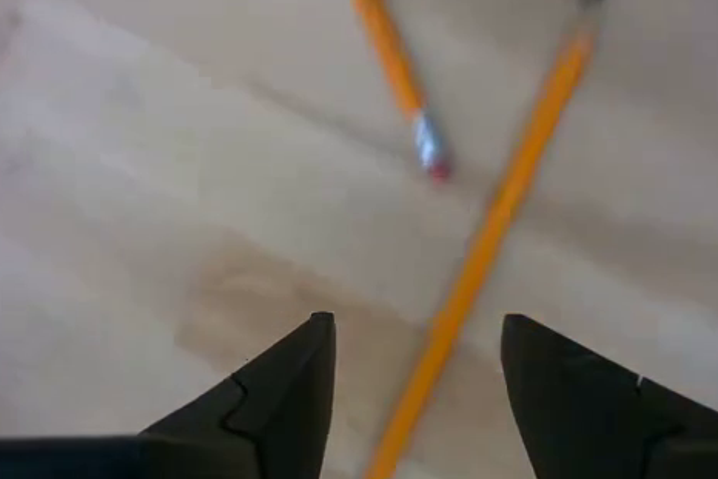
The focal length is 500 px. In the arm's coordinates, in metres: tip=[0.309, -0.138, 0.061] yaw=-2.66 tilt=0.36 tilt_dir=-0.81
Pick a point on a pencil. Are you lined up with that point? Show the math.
Pencil: at (472, 271)
Where the gripper would land: (424, 304)
Offset right in the image ≈ 0.015 m
Offset up in the image ≈ 0.010 m
Image right, in the arm's axes = (cos(yaw), sin(yaw)) = (cos(-2.66), sin(-2.66)) = (-0.886, -0.463)
Image up, in the arm's axes = (-sin(yaw), cos(yaw)) = (0.463, -0.886)
Move = offset right × image right + offset up × image up = 0.015 × (-0.886, -0.463) + 0.010 × (0.463, -0.886) = (-0.009, -0.016) m
New position = tip + move = (0.309, -0.138) + (-0.009, -0.016) = (0.300, -0.154) m
Length of the move = √((-0.009)² + (-0.016)²) = 0.018 m
Lined up (within 0.02 m)? 0.018 < 0.02, so yes
